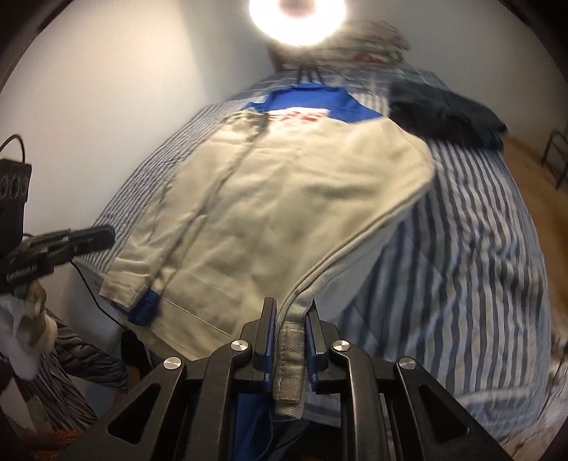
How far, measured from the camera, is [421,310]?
0.18 meters

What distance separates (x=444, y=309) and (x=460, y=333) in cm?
3.3

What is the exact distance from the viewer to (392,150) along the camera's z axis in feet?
0.97

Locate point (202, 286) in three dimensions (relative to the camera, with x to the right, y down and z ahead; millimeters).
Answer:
(-96, 48, 243)

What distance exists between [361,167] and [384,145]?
0.229 ft

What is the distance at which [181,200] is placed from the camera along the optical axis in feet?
1.07

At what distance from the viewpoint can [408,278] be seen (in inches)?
8.13

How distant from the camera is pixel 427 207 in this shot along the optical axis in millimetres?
251

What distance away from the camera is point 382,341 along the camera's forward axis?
17.6 cm

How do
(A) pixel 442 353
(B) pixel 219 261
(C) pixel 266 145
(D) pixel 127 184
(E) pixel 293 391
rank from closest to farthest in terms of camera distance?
(E) pixel 293 391 < (A) pixel 442 353 < (B) pixel 219 261 < (C) pixel 266 145 < (D) pixel 127 184

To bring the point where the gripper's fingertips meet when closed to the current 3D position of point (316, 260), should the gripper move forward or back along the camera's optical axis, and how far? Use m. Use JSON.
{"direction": "forward", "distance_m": 0.104}

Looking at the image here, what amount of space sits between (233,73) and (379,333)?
3.607ft

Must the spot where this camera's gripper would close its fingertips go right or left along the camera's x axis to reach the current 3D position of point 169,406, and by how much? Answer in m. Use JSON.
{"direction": "left", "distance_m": 0.034}

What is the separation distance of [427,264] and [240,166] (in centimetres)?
32.6

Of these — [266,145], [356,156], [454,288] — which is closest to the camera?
[454,288]

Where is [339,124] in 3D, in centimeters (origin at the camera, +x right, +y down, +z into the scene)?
(11.8, -26.2, 41.1)

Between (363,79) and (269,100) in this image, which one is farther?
(363,79)

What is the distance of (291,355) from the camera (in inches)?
3.44

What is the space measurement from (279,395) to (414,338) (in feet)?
0.53

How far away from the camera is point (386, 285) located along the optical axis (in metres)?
0.21

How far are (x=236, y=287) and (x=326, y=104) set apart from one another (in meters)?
0.52

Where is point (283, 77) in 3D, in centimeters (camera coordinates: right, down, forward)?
(-0.8, -84.6, 86.5)

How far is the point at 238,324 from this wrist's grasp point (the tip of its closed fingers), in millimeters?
105

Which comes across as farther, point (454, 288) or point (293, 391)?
point (454, 288)

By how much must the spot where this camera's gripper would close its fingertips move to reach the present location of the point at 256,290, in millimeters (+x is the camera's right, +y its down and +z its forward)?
(-31, 11, 101)

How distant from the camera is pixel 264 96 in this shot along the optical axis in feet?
2.12
